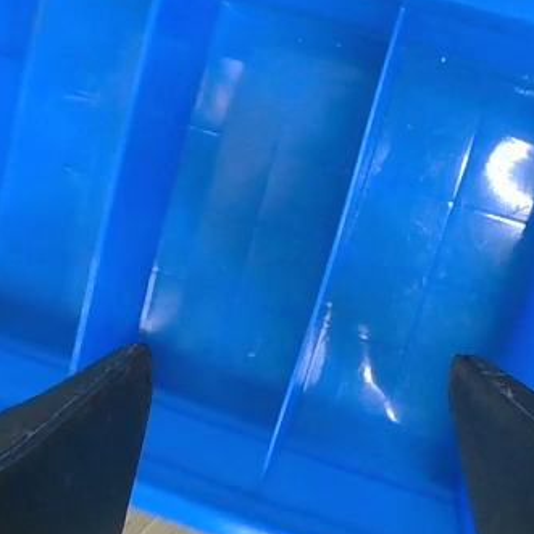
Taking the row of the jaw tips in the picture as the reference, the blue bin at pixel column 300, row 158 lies above it.
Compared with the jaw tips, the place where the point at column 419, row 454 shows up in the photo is lower.
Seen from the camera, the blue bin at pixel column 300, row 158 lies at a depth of 27.6 cm.
